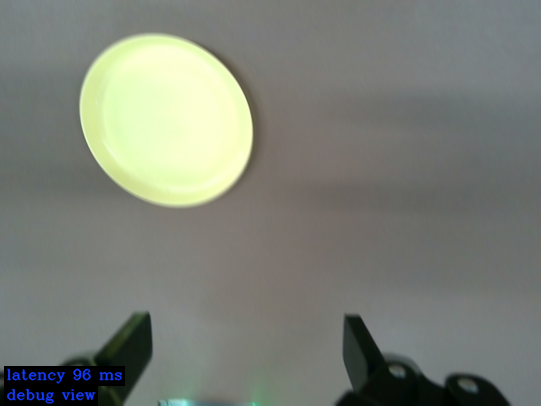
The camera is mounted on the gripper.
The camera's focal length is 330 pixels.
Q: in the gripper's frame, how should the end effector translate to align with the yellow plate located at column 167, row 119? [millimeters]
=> left by 103 and up by 130
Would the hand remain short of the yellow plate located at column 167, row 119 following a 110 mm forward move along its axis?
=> yes
